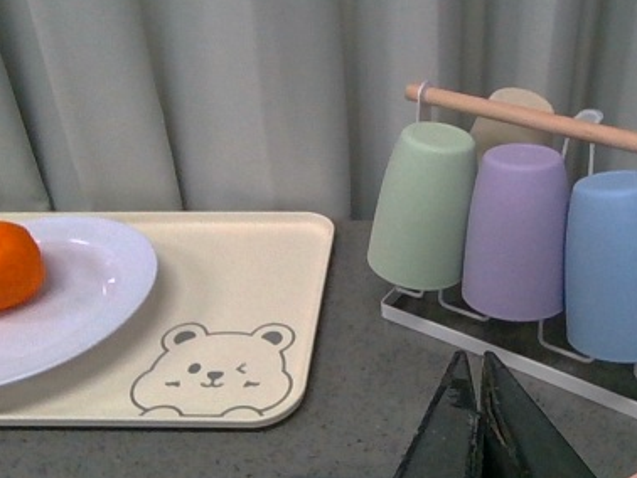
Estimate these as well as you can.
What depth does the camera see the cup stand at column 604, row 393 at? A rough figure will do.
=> 45 cm.
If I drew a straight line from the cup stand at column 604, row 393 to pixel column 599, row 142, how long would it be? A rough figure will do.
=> 17 cm.
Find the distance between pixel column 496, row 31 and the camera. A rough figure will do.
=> 62 cm.
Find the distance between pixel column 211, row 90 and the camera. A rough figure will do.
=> 65 cm.
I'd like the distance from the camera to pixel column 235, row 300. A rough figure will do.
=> 59 cm.
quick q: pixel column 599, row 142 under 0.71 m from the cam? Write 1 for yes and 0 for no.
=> 1
